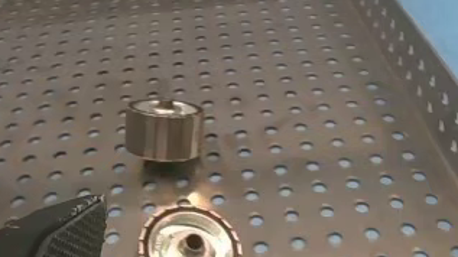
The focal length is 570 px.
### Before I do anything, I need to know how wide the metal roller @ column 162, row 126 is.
1.3 inches or so.

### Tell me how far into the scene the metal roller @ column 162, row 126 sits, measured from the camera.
9.7 inches from the camera.

